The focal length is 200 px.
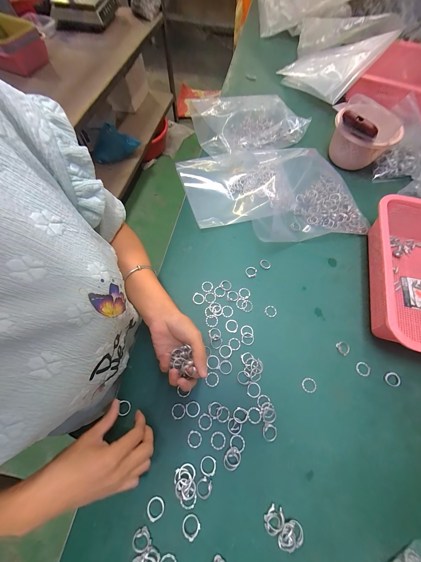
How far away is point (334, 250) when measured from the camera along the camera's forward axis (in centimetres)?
44.5

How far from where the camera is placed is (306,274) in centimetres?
42.1

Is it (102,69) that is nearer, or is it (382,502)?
(382,502)

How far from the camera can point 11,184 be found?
16.8 centimetres

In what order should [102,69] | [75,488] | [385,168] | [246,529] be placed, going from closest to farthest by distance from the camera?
1. [75,488]
2. [246,529]
3. [385,168]
4. [102,69]

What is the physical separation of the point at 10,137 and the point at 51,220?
0.073 m

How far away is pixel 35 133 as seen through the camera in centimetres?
19.5

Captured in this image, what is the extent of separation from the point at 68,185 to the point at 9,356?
0.181 m

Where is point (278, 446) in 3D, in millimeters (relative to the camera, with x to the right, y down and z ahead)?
(101, 249, 304)

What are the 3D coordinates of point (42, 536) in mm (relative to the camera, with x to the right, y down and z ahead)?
(-659, 1003, 773)

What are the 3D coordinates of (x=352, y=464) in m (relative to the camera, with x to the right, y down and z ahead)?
(0.211, 0.271, 0.301)

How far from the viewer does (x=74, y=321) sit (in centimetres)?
19.0

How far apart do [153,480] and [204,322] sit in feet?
0.764

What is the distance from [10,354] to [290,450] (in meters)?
0.369

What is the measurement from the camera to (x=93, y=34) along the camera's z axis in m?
1.181

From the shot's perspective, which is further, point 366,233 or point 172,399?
point 366,233

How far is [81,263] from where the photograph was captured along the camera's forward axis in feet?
0.660

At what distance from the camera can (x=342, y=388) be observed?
340mm

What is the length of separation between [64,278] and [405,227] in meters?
0.647

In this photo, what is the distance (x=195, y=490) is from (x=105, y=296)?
292 millimetres

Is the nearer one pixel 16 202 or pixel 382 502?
pixel 16 202

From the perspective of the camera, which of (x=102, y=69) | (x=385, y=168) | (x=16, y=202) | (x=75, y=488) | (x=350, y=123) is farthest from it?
(x=102, y=69)

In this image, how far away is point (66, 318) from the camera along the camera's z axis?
7.21 inches
